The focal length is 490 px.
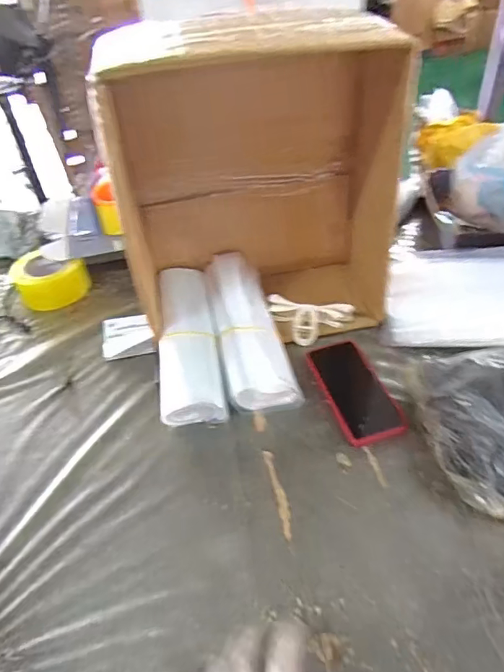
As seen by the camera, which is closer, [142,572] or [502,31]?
[142,572]

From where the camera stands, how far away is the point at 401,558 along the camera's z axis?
498 mm

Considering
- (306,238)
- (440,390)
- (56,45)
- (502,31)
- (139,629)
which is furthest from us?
(502,31)

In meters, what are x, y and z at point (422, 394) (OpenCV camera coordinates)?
(0.207, 0.071, 0.593)

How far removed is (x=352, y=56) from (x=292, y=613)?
2.165ft

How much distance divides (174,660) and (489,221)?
0.818m

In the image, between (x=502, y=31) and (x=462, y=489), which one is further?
(x=502, y=31)

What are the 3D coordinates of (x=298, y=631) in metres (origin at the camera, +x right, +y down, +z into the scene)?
(0.039, 0.248, 0.412)

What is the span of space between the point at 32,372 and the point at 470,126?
2.244 m

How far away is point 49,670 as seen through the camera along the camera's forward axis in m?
0.443

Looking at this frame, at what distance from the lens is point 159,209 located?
71.7cm

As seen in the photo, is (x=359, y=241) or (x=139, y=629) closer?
(x=139, y=629)

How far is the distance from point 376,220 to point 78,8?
112.9cm

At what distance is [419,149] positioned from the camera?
2.475 metres

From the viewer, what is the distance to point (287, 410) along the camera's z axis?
65.0 cm

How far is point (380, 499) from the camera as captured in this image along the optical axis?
0.547m

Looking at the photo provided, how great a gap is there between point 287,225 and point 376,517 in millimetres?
478

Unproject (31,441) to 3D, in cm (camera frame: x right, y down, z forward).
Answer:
(-28.9, 13.9, 64.3)

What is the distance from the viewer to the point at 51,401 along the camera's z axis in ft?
2.277

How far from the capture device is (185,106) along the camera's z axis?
2.153 ft

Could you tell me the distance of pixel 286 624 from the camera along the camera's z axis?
418mm

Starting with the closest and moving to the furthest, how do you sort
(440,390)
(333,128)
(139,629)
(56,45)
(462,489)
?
(139,629), (462,489), (440,390), (333,128), (56,45)

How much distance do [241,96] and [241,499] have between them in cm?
52.4
